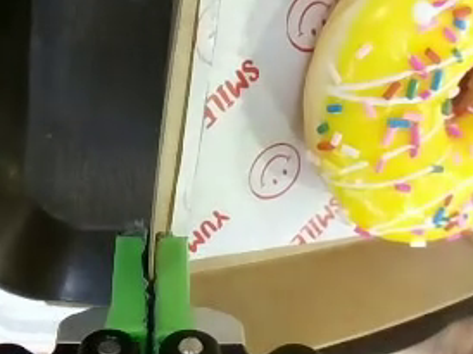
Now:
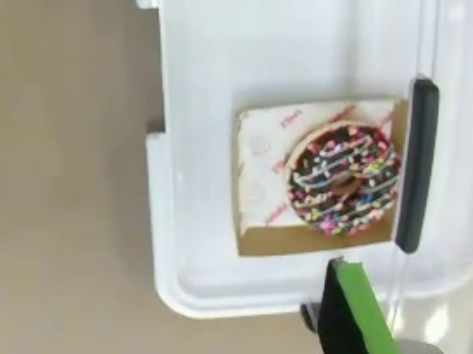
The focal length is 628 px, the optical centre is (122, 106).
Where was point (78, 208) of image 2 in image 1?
out of view
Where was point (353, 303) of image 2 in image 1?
on the gripper
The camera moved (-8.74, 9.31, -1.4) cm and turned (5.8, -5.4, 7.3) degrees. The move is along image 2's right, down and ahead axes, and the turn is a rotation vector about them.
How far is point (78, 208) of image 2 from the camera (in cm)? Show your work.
In image 1: out of view, so can't triangulate
Depth by eye ≈ 52.7 cm
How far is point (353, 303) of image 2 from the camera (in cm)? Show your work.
In image 1: it moves with the camera, so can't triangulate
Depth by eye ≈ 11.4 cm
